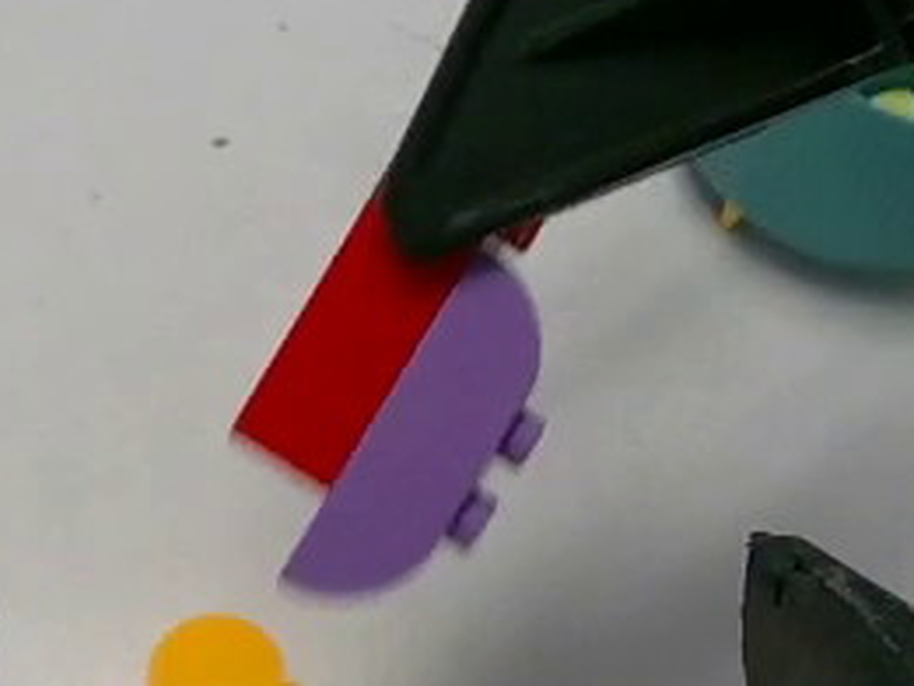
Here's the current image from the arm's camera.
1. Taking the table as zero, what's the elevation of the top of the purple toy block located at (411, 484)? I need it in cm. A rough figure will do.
23 cm
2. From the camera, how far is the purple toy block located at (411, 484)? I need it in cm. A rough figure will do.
22 cm
